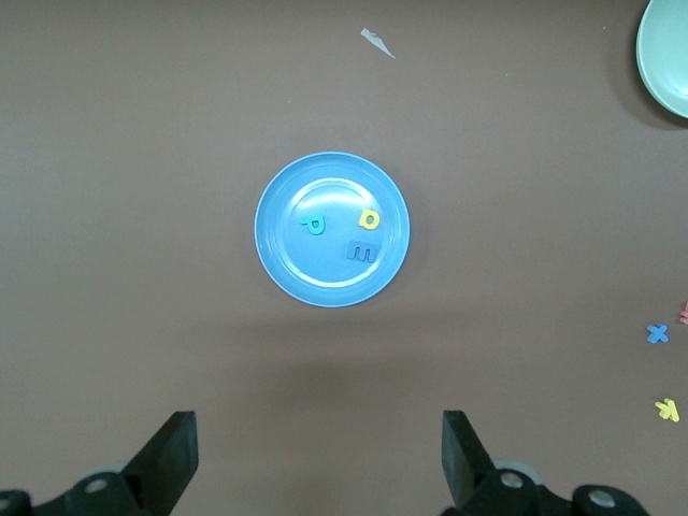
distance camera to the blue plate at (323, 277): 553 millimeters.
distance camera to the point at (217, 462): 587 millimeters.
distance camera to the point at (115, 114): 540 millimeters.
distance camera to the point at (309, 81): 539 millimeters.
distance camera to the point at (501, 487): 102 millimeters.
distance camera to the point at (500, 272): 565 millimeters.
